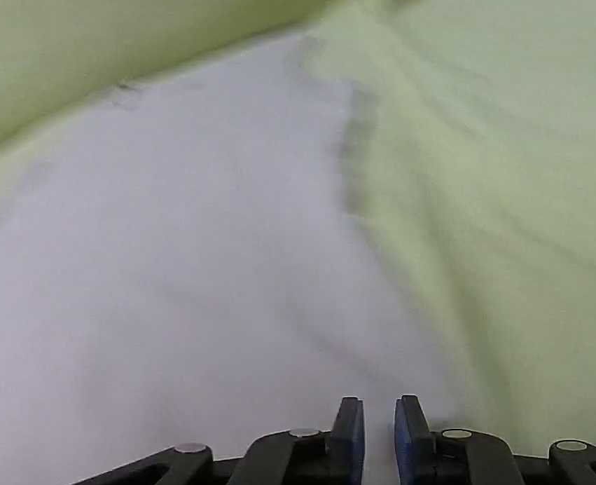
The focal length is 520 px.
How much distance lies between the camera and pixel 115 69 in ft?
2.08

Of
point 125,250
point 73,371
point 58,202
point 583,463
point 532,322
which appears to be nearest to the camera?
point 583,463

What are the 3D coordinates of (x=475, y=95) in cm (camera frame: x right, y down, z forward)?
(11.6, -10.1, 32.9)

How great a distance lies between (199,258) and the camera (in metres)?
0.27

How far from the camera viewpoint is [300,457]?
91 millimetres

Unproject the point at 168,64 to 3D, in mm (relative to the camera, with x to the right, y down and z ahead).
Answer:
(-169, -228, 631)

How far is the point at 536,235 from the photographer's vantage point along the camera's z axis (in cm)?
21.8

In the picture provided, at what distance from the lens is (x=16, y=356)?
25.4 cm

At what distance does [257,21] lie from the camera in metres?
0.61

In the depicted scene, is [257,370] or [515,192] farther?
[515,192]

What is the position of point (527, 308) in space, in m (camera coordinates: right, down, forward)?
(0.090, 0.025, 0.192)

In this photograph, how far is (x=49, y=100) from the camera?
658 mm

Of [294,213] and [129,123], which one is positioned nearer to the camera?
[294,213]

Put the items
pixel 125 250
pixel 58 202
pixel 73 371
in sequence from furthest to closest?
pixel 58 202, pixel 125 250, pixel 73 371

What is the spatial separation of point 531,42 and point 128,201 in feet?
1.06

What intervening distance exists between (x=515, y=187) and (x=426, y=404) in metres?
0.13

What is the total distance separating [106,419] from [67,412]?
0.03 meters

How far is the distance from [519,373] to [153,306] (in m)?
0.17

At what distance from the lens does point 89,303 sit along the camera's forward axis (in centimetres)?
26.6

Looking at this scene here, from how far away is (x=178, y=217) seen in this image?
29.9 cm

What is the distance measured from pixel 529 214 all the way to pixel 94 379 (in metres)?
0.22

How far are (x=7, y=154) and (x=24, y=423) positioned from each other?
19.10 inches

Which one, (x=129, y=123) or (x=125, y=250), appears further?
(x=129, y=123)
